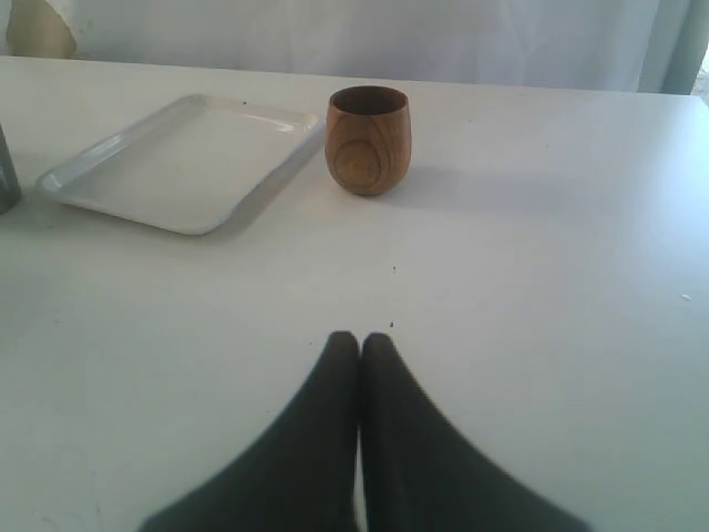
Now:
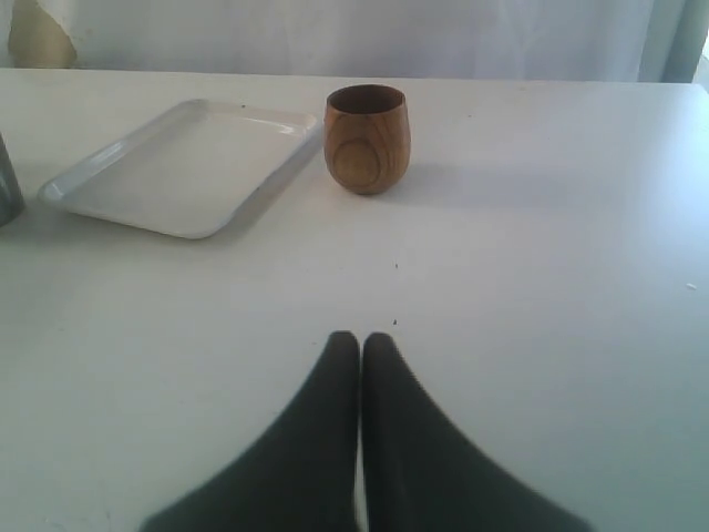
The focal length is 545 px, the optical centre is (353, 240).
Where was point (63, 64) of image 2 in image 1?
[63, 54]
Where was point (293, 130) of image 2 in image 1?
[293, 128]
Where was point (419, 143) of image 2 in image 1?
[419, 146]
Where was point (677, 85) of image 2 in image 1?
[676, 97]
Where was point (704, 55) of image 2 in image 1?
[703, 69]
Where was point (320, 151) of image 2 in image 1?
[321, 150]
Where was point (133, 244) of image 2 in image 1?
[130, 238]
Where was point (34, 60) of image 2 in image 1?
[34, 49]
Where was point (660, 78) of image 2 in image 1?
[660, 89]
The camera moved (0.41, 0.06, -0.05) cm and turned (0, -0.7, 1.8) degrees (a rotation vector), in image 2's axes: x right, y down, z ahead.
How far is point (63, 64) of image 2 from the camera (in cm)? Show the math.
Same point in image 1: (63, 54)
Lens distortion: small
With the camera's turn undone = (63, 54) rotated by (0, 0.7, -1.8) degrees = (66, 64)
Shift in x = 66 − 63 = 3 px, too small to triangulate
Estimated depth ≈ 83.4 cm
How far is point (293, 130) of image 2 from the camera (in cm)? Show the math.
Same point in image 1: (293, 128)
Lens distortion: small
With the camera's turn undone = (293, 128) rotated by (0, 0.7, -1.8) degrees = (296, 130)
Shift in x = 296 − 293 = 3 px, too small to triangulate
Estimated depth ≈ 60.0 cm
